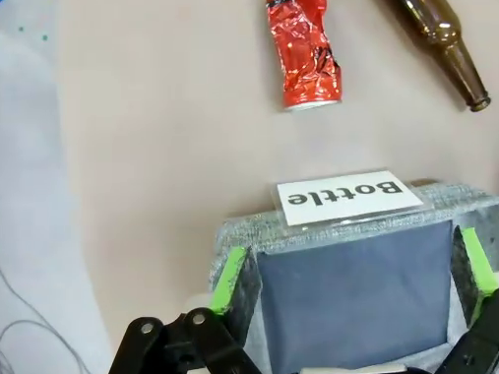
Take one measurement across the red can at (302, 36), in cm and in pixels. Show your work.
Real size ~ 4.3 cm
Endpoints: (273, 42), (323, 33)
Size in pixels = sqrt((323 - 273)**2 + (42 - 33)**2) = 51 px
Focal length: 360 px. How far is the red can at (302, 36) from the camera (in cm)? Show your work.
Distance = focal length * real size / size in pixels = 360 * 4.3 / 51 = 30.4 cm
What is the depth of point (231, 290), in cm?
10.9
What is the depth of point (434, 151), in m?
0.357
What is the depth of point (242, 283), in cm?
11.9
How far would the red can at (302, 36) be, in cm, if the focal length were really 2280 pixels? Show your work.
Distance = focal length * real size / size in pixels = 2280 * 4.3 / 51 = 192.2 cm
